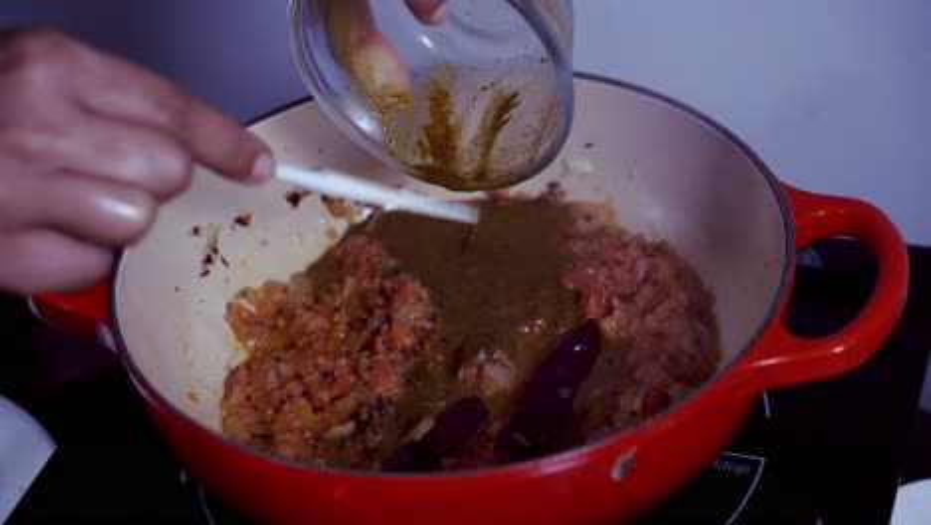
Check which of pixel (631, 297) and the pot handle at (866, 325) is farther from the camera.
pixel (631, 297)

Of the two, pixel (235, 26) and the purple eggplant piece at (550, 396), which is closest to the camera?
the purple eggplant piece at (550, 396)

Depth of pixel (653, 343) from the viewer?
about 0.689 meters

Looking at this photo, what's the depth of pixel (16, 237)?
about 0.529 meters

